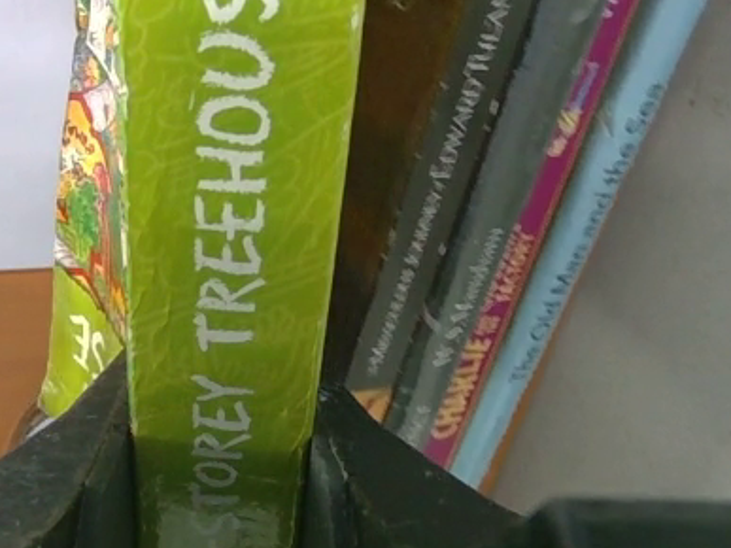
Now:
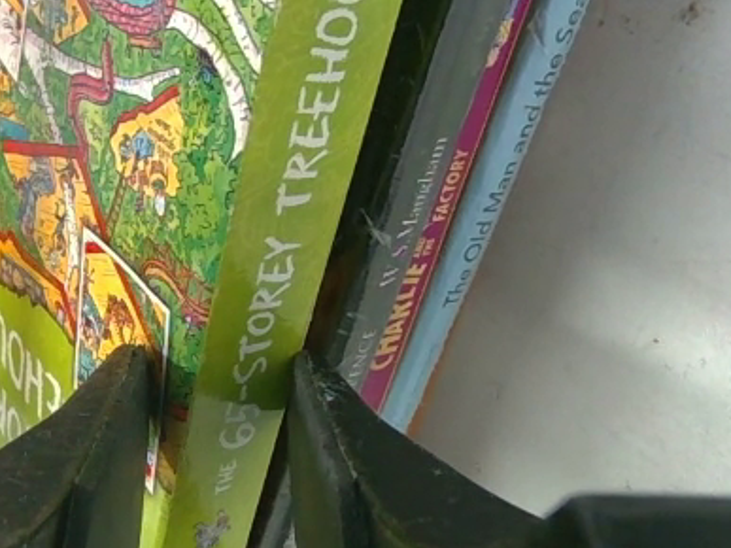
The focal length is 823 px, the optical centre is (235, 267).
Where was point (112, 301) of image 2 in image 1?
hidden
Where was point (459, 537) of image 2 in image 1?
on the gripper
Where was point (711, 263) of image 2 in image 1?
out of view
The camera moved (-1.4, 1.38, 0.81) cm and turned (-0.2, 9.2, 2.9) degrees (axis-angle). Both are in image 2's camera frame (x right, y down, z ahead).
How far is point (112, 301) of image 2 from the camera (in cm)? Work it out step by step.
In image 1: hidden, so can't triangulate
Depth ≈ 15.9 cm
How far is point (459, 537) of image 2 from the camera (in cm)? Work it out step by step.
In image 1: it moves with the camera, so can't triangulate
Depth ≈ 3.9 cm
